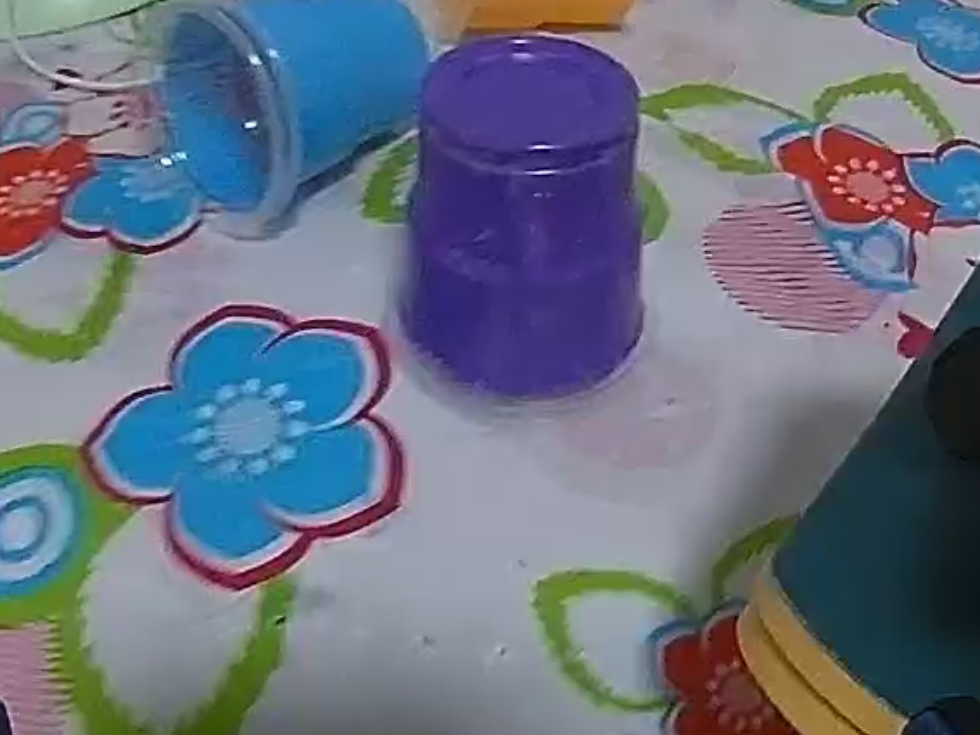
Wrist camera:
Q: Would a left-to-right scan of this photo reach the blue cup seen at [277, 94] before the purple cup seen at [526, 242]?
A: yes
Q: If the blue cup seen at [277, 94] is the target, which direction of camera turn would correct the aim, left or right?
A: left
